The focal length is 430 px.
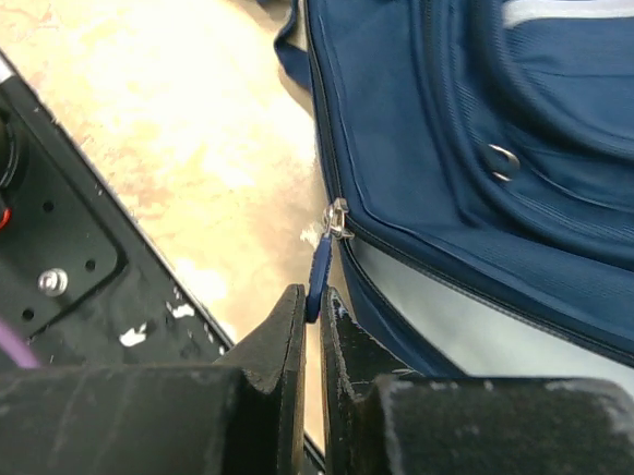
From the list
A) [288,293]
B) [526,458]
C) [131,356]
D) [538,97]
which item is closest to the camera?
[526,458]

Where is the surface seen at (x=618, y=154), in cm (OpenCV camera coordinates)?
(13.2, -3.7, 18.6)

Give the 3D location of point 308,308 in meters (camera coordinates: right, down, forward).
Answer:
(-0.003, 0.021, 0.126)

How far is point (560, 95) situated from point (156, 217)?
0.210 meters

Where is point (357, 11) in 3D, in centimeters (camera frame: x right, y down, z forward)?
(2.0, -11.2, 21.3)

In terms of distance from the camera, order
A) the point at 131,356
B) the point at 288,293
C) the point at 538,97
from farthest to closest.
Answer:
the point at 131,356
the point at 538,97
the point at 288,293

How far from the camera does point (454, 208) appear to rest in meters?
0.193

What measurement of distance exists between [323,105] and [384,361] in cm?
13.3

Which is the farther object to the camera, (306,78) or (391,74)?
(306,78)

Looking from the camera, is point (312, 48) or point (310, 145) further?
point (310, 145)

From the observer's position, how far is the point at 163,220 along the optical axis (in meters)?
0.236

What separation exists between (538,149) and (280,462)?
0.183m

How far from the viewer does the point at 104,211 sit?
233mm

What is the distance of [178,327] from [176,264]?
0.034 meters

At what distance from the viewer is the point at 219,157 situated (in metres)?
0.241

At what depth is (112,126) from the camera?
244 mm

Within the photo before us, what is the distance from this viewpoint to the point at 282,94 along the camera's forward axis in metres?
0.245

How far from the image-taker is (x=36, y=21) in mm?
252

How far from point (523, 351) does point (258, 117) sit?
187mm

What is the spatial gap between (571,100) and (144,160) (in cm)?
21.9

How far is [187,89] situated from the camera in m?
0.247

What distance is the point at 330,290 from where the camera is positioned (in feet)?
0.448

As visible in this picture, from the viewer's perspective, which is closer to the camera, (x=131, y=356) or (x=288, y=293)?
(x=288, y=293)
